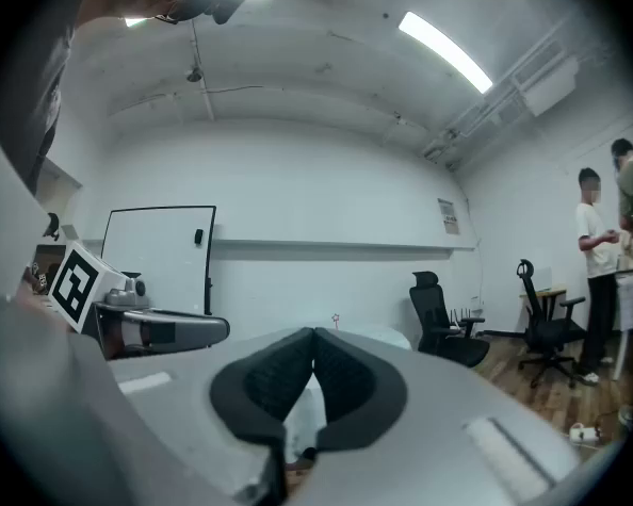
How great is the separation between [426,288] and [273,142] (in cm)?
224.9

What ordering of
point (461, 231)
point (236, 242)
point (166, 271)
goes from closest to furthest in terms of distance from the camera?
point (166, 271) < point (236, 242) < point (461, 231)

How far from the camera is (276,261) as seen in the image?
1.47m

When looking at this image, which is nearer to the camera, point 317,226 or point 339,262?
point 317,226

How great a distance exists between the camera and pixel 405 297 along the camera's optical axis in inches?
68.25

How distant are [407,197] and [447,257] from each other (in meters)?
1.14

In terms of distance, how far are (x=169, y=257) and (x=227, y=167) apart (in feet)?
3.27

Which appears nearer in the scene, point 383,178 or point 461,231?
point 383,178

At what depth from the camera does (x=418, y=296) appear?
135.6 cm

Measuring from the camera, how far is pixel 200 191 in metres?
1.26

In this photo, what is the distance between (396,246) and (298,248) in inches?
44.66

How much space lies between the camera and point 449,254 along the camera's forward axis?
2.08 meters

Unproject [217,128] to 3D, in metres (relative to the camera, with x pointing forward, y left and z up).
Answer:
(1.422, 1.166, 1.470)

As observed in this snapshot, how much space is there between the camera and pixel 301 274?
150.0 cm

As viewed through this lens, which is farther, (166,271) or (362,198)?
(362,198)

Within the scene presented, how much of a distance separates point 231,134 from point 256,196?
0.92 metres

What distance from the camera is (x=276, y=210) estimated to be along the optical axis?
4.597ft

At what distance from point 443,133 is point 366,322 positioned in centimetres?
272.8

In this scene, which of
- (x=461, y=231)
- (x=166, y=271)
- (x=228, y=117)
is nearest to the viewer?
(x=166, y=271)

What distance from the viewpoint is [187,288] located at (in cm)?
97.7

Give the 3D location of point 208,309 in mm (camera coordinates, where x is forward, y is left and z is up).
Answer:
(997, 774, -411)

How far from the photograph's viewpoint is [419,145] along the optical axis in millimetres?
2018

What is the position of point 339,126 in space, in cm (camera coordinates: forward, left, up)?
(178.3, -30.9, 167.8)
